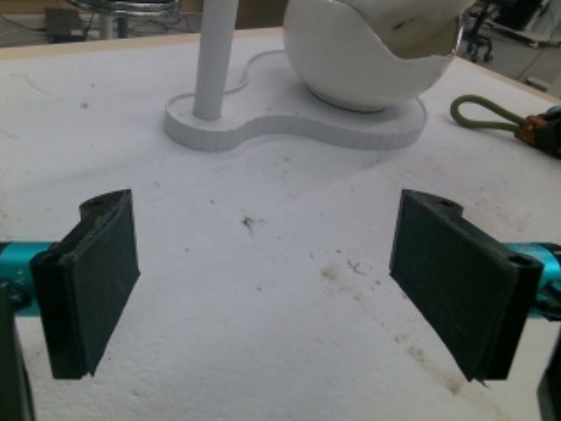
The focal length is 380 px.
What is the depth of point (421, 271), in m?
0.10
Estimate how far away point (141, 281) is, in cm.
17.1
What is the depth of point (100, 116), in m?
0.27
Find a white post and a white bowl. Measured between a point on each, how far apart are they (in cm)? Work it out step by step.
White post: at (216, 44), depth ~ 23.5 cm
White bowl: at (369, 48), depth ~ 25.8 cm
Gap in the image plane ~ 10.3 cm
Depth gap = 25.8 - 23.5 = 2.3 cm
Total distance = sqrt(gap in the image plane**2 + depth gap**2) = sqrt(10.3**2 + 2.3**2) = 10.6 cm
